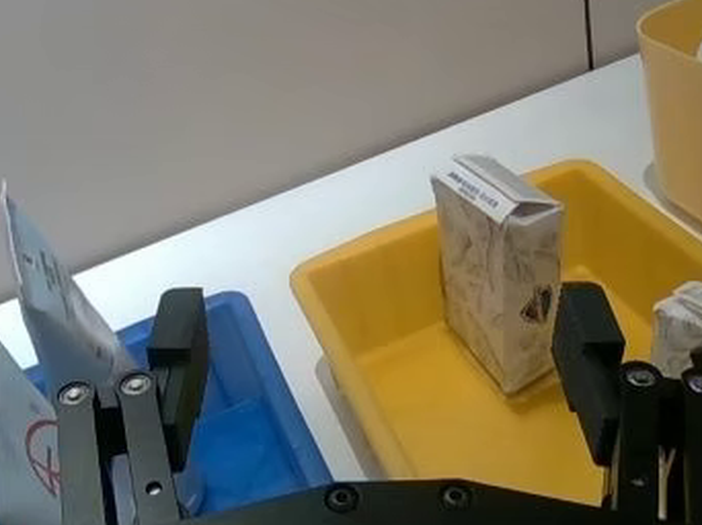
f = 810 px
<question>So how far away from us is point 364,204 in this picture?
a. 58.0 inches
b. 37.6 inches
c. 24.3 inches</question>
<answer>c</answer>
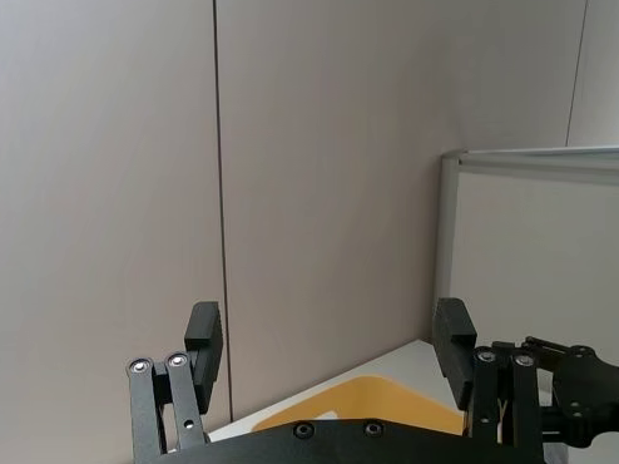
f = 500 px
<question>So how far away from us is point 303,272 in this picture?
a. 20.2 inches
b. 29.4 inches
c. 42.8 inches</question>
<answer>b</answer>
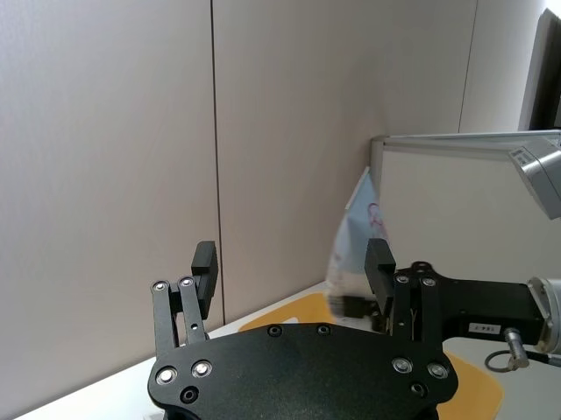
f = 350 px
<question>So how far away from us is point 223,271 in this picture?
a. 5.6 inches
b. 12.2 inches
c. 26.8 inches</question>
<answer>c</answer>
